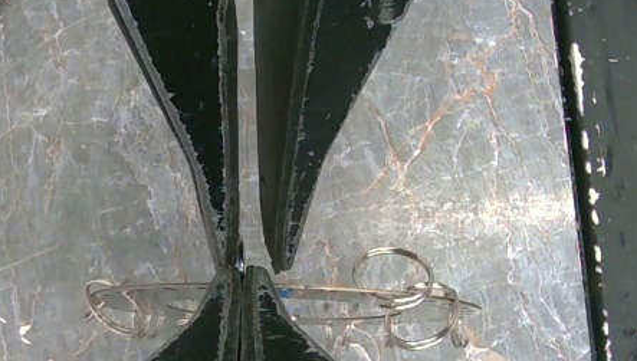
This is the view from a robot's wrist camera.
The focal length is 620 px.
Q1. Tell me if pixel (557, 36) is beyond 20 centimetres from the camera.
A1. yep

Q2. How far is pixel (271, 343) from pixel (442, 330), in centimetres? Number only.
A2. 27.9

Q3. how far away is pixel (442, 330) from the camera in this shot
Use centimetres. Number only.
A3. 35.7

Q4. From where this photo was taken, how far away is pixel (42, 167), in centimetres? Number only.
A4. 39.2

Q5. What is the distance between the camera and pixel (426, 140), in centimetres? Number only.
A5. 38.6

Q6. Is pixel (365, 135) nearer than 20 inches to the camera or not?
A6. yep

